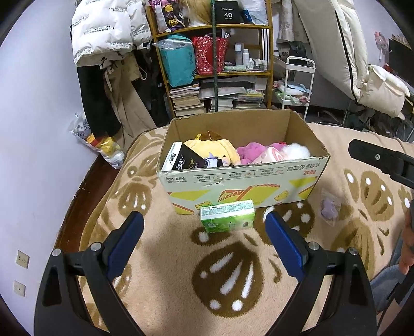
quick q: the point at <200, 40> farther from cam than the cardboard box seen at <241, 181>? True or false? true
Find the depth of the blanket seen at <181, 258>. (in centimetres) 22.1 cm
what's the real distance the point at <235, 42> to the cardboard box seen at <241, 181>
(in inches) 44.9 in
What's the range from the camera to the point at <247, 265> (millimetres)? 202 mm
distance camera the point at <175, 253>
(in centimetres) 22.9 cm
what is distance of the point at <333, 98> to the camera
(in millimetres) 1057 mm
